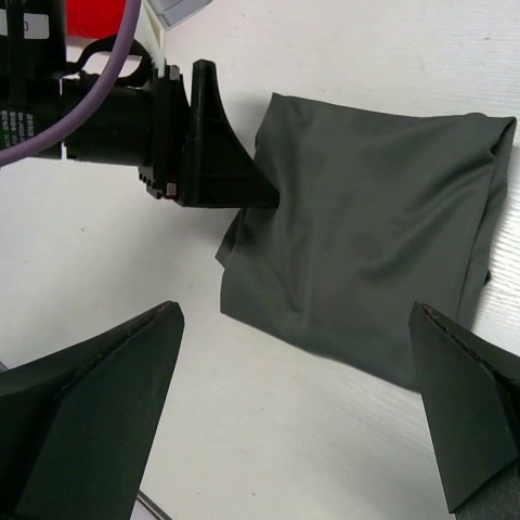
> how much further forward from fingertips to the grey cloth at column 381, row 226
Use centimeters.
About 16.0 centimeters along the axis.
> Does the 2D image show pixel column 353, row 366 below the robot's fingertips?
Yes.
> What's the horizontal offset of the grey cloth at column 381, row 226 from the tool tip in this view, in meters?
0.060 meters right, more or less.
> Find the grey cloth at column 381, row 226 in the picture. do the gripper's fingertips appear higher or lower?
In the picture, the gripper's fingertips appear lower than the grey cloth at column 381, row 226.
